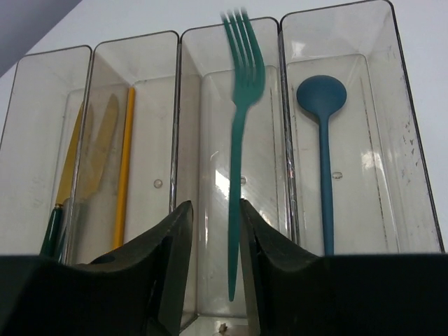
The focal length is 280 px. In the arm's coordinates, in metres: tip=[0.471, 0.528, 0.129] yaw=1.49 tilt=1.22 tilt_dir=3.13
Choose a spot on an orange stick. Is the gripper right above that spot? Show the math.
Orange stick: at (124, 161)
Going straight down, the gripper lands at: (239, 227)
Error right in the image ~ -0.105 m
Error up in the image ~ 0.064 m
Image right, in the arm's axes = (cos(yaw), sin(yaw)) = (cos(1.49), sin(1.49)) = (0.081, 0.997)
Image up, in the arm's axes = (-sin(yaw), cos(yaw)) = (-0.997, 0.081)
Move = error right * image right + error up * image up = -0.105 * (0.081, 0.997) + 0.064 * (-0.997, 0.081) = (-0.072, -0.100) m
Target = tip + move = (0.471, 0.528) + (-0.072, -0.100) = (0.399, 0.428) m
Distance to move = sqrt((-0.072)**2 + (-0.100)**2) = 0.123 m
Lined up (within 0.02 m)? 0.123 >= 0.02, so no
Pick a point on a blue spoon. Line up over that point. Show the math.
Blue spoon: at (321, 140)
Going straight down, the gripper lands at: (239, 227)
Error right in the image ~ 0.072 m
Error up in the image ~ 0.066 m
Image right, in the arm's axes = (cos(yaw), sin(yaw)) = (cos(1.49), sin(1.49)) = (0.081, 0.997)
Image up, in the arm's axes = (-sin(yaw), cos(yaw)) = (-0.997, 0.081)
Move = error right * image right + error up * image up = 0.072 * (0.081, 0.997) + 0.066 * (-0.997, 0.081) = (-0.060, 0.077) m
Target = tip + move = (0.471, 0.528) + (-0.060, 0.077) = (0.411, 0.605) m
Distance to move = sqrt((-0.060)**2 + 0.077**2) = 0.098 m
Lined up to begin with (within 0.02 m)? 0.098 >= 0.02, so no
